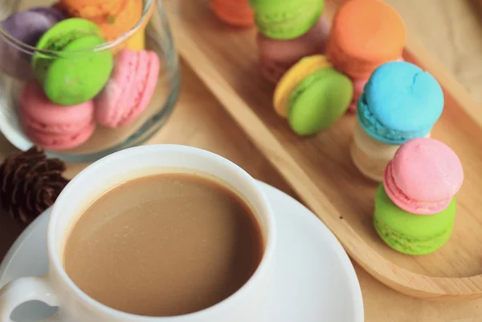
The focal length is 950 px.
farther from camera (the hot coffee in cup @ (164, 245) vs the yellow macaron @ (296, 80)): The yellow macaron
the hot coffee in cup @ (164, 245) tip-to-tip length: 7.4 centimeters
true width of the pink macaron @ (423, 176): 3.4 centimeters
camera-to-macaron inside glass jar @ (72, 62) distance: 41.9 centimeters
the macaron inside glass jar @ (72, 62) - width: 3.9 centimeters
